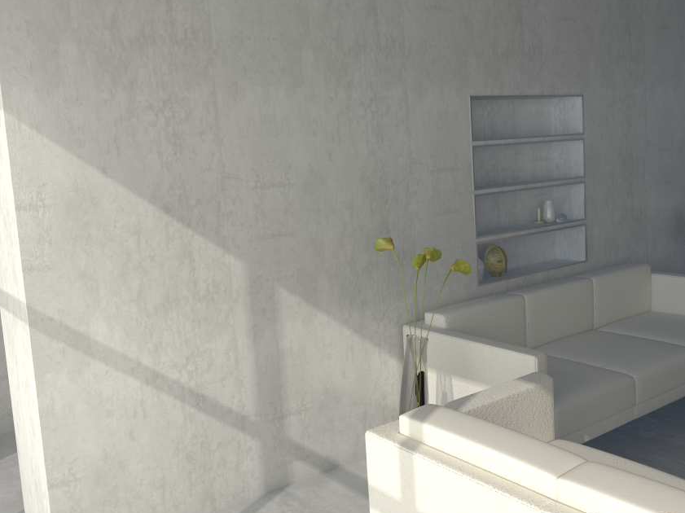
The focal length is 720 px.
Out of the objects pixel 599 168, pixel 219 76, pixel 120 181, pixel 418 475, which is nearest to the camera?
pixel 418 475

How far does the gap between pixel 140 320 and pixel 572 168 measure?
2.77 meters

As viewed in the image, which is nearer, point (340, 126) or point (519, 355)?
point (519, 355)

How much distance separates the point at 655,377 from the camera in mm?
3311

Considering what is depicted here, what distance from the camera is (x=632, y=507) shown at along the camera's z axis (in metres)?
1.55

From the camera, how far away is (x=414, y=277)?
3538mm

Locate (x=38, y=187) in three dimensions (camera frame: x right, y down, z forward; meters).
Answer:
(-1.05, -0.24, 2.48)

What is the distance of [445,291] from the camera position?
366cm

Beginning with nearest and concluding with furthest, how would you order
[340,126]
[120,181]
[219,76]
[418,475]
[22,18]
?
[418,475] → [22,18] → [120,181] → [219,76] → [340,126]

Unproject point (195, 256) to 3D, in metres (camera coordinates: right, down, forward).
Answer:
(-0.58, 0.00, 2.85)

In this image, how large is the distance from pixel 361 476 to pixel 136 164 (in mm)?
1661

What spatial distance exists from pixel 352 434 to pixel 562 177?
2.09m

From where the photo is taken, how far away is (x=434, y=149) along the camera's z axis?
3.55m

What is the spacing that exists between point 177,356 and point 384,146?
1.34 m

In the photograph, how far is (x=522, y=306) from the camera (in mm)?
3663

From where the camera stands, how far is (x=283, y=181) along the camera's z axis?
10.0 ft

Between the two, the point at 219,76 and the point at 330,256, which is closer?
the point at 219,76

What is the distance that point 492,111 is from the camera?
4.07 meters

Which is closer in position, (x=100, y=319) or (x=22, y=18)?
(x=22, y=18)

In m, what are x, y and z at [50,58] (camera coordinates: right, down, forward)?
(-1.01, -0.68, 2.47)

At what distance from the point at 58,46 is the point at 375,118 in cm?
141

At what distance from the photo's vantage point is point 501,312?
3565mm

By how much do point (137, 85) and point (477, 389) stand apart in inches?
73.1
